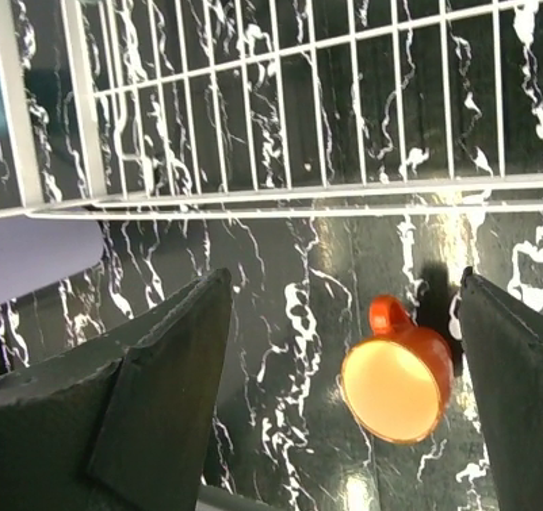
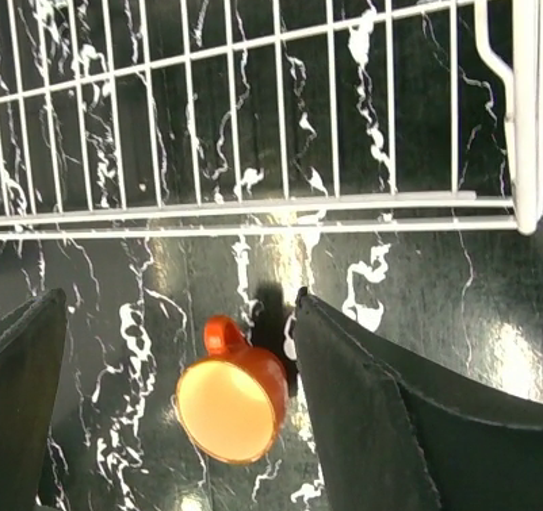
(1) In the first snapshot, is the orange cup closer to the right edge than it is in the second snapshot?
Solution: yes
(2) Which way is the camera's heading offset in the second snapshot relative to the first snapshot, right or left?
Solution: right
